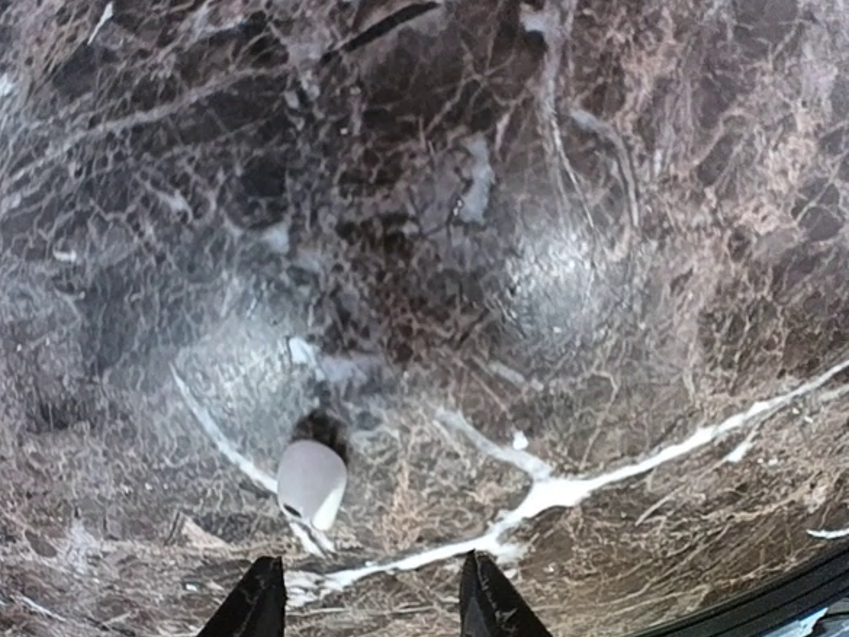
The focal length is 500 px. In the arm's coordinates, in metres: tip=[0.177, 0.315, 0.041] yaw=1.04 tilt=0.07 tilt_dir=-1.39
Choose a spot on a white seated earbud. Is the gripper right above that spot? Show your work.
White seated earbud: at (312, 470)
Where the gripper would land: (378, 480)
Offset right in the image ≈ -0.014 m
Offset up in the image ≈ 0.012 m
Image right, in the arm's axes = (cos(yaw), sin(yaw)) = (cos(1.04), sin(1.04)) = (0.506, 0.862)
Image up, in the arm's axes = (-sin(yaw), cos(yaw)) = (-0.862, 0.506)
Move = offset right × image right + offset up × image up = -0.014 × (0.506, 0.862) + 0.012 × (-0.862, 0.506) = (-0.017, -0.006) m
Target = tip + move = (0.177, 0.315) + (-0.017, -0.006) = (0.160, 0.309) m
Length of the move = √((-0.017)² + (-0.006)²) = 0.018 m
Lined up (within 0.02 m)? 0.018 < 0.02, so yes
